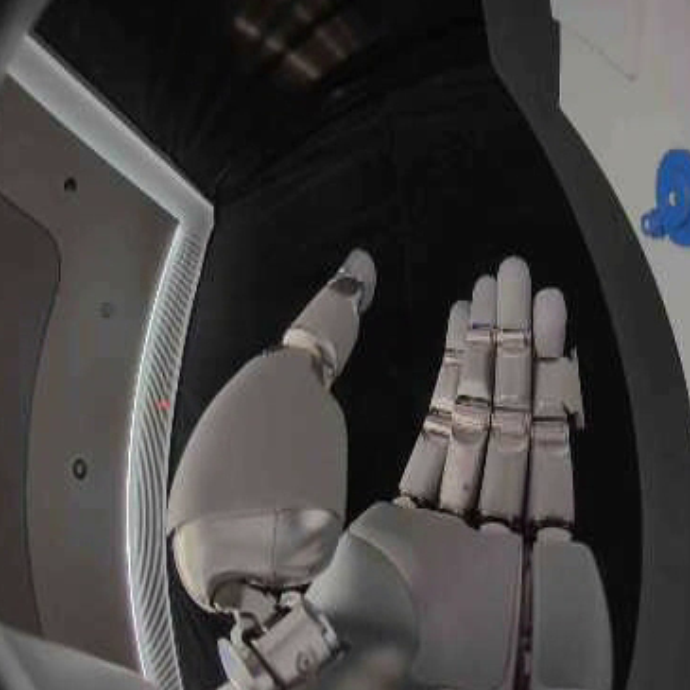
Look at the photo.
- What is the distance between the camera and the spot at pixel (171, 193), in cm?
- 141.4 centimetres
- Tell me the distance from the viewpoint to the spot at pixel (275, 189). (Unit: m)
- 1.274 metres
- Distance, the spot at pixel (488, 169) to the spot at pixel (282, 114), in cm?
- 106.9 centimetres
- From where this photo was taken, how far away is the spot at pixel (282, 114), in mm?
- 1163 millimetres
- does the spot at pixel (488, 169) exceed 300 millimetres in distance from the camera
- Yes
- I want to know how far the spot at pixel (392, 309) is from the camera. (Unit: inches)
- 29.4 inches
